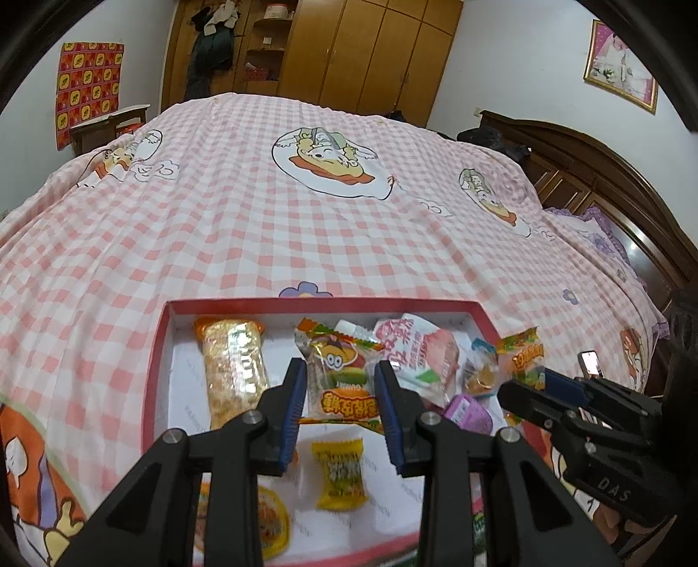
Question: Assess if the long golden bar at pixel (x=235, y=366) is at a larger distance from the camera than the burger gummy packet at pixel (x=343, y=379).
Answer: yes

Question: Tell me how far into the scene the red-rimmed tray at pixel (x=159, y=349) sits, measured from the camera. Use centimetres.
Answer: Roughly 14.4 cm from the viewpoint.

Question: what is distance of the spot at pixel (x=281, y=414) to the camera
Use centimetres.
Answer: I'd estimate 8.2 cm.

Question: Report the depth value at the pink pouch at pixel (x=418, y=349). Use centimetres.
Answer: I'd estimate 19.1 cm.

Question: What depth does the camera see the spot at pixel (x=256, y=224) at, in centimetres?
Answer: The depth is 31.6 cm.

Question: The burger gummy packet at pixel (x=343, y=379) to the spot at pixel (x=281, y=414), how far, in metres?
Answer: Roughly 0.034 m.

